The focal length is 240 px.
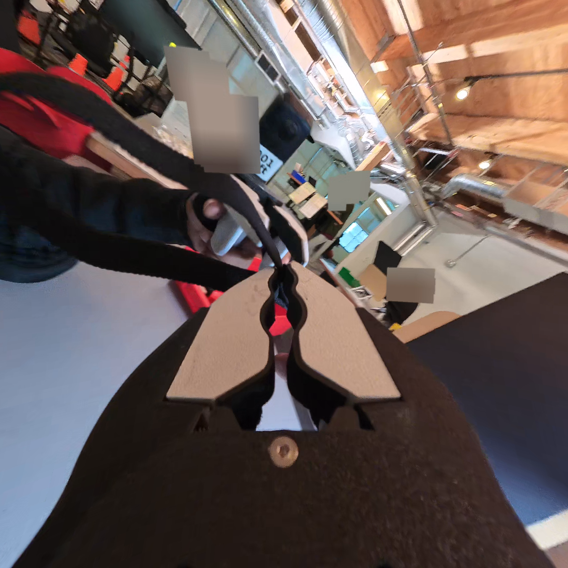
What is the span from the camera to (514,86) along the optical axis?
2668 millimetres

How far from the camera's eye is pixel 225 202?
4.20 inches

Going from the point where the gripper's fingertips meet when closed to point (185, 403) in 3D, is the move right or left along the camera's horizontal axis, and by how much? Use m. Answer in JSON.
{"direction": "left", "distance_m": 0.025}

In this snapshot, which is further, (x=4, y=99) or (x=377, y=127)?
(x=377, y=127)

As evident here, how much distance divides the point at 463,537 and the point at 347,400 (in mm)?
29

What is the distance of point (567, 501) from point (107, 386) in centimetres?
58.6

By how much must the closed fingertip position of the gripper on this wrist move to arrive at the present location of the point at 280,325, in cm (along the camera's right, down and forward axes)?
(-0.8, 10.8, 42.6)

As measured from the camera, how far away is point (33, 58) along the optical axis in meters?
2.805

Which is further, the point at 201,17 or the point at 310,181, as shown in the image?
the point at 201,17

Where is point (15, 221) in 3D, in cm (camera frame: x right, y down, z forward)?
(-26.7, -6.2, 23.6)

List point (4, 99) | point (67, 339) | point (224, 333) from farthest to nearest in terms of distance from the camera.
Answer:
point (4, 99) > point (67, 339) > point (224, 333)

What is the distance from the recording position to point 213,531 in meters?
0.040

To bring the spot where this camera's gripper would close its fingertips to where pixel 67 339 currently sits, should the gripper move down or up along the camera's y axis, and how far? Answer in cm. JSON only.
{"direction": "down", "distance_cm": 7.5}

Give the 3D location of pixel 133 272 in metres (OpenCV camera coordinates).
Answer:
(-0.082, -0.006, 0.129)

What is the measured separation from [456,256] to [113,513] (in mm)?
5666

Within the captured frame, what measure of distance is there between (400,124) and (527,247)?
2802mm

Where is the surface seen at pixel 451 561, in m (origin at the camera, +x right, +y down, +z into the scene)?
(0.026, 0.043, 0.037)

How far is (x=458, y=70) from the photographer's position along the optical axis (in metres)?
3.028

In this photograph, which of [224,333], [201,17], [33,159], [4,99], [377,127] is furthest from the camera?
[201,17]

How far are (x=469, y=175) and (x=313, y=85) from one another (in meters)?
3.618

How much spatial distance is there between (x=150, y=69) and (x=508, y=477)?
18.778 ft

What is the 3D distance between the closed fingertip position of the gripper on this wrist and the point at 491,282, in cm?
520.3

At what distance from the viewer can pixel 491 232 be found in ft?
14.047

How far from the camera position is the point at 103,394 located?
0.882 ft

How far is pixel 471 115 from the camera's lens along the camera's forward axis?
3408 millimetres

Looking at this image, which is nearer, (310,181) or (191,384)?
(191,384)

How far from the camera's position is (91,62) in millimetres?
3046
